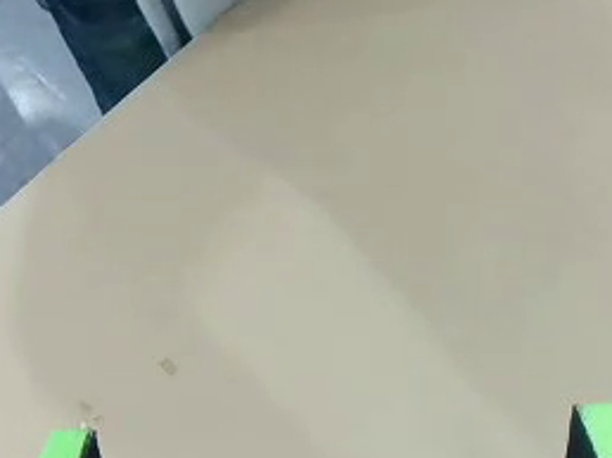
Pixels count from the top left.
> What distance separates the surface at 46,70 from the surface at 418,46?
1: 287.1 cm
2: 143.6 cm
2: 143.6 cm
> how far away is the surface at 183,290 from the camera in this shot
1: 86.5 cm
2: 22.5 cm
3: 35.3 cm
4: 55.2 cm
4: 55.2 cm
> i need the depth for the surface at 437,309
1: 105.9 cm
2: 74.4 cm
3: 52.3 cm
3: 52.3 cm
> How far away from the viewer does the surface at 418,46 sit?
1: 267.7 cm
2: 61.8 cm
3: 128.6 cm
2: 61.8 cm
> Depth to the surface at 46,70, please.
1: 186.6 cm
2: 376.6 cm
1: 186.6 cm
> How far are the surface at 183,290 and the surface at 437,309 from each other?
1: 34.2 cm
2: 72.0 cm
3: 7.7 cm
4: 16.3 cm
4: 16.3 cm
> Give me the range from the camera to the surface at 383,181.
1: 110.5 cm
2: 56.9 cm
2: 56.9 cm
